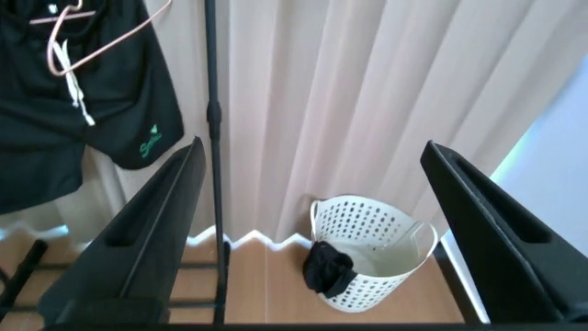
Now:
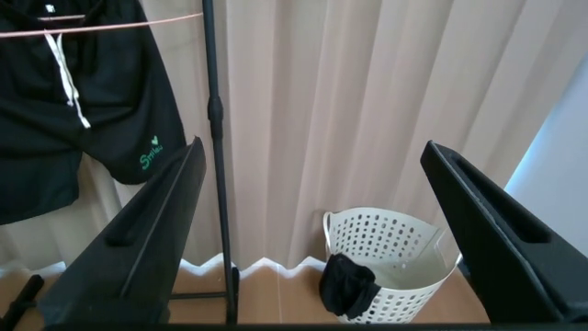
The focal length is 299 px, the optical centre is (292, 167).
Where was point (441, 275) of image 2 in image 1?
[413, 264]
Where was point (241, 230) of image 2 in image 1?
[233, 209]
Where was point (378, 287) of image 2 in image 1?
[355, 273]
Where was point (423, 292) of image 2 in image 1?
[394, 279]
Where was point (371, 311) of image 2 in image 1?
[347, 291]
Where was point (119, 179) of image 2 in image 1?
[121, 165]
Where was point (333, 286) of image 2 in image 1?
[315, 268]
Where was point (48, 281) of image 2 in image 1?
[51, 246]
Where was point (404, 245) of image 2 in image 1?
[384, 232]
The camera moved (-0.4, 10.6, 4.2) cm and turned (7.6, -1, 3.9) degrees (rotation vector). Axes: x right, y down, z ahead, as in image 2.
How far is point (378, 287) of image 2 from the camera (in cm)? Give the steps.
Match in image 1: (355, 273)
Lens distortion: small
Without the rotation = (355, 273) rotated by (-7.6, 1, -3.9) degrees = (373, 316)
Disparity in y = 316 - 287 = 29 px
Pixels from centre = 316 - 167 = 149 px
Depth = (focal length * move down - pixels from centre * move ahead) / disparity = (299 * 10.6 - 149 * 4.2) / 29 = (3169.4 - 625.8) / 29 = 2543.6 / 29 = 87.7 cm
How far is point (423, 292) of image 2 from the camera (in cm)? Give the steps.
Match in image 1: (394, 279)
Lens distortion: small
Without the rotation = (394, 279) rotated by (-7.6, 1, -3.9) degrees = (416, 320)
Disparity in y = 320 - 292 = 28 px
Pixels from centre = 320 - 167 = 153 px
Depth = (focal length * move down - pixels from centre * move ahead) / disparity = (299 * 10.6 - 153 * 4.2) / 28 = (3169.4 - 642.6) / 28 = 2526.8 / 28 = 90.2 cm
